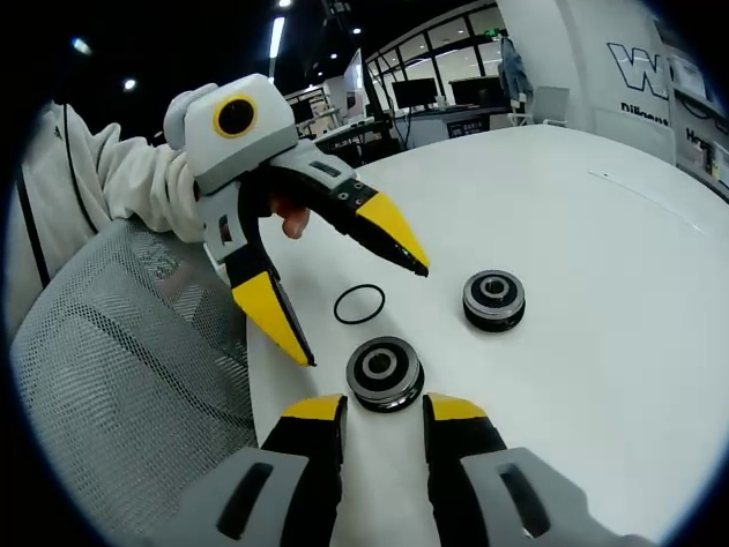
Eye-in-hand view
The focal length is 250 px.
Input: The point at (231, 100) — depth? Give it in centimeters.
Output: 10.2cm.
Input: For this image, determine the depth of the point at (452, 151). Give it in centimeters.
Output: 50.0cm.
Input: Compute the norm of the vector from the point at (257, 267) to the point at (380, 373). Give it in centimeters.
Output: 8.2cm.
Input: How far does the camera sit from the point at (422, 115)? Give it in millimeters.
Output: 1856mm.
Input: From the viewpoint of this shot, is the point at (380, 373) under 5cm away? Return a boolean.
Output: False
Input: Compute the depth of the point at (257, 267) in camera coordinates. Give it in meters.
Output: 0.109m.
